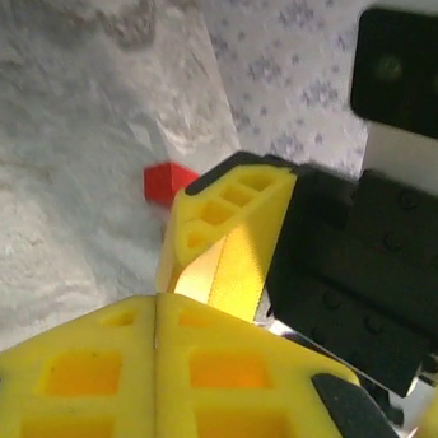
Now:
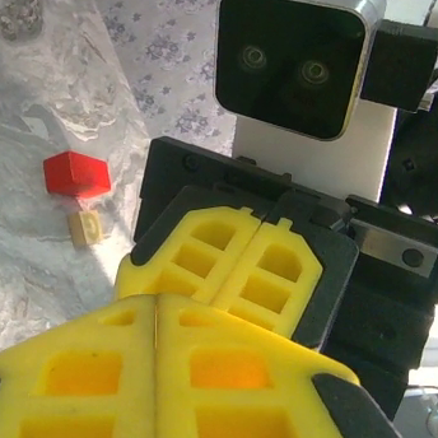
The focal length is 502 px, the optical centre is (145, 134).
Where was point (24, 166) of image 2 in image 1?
[127, 171]
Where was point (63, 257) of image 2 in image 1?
[153, 265]
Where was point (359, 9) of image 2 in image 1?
moved
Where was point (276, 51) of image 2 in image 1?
moved
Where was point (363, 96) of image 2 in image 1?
moved
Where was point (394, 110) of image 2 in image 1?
moved
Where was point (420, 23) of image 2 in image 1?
moved
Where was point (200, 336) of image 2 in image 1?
on the gripper
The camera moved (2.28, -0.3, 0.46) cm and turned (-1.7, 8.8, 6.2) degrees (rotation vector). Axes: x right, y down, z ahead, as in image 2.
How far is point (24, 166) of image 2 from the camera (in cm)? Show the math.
In image 1: (127, 171)
Lens distortion: small
Corrected for the turn = (127, 171) rotated by (1.7, -8.8, -6.2) degrees = (52, 163)
Shift in x = 52 - 24 = 28 px
Pixels from centre = 52 - 145 = -93 px
Depth = (focal length * move right - pixels from centre * move ahead) / shift = (502 * 2.28 - (-93) * 0.46) / 28 = (1144.56 - (-42.78)) / 28 = 1187.34 / 28 = 42.4 cm
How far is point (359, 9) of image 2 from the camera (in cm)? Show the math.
In image 1: it moved, so can't triangulate
Depth ≈ 12.6 cm
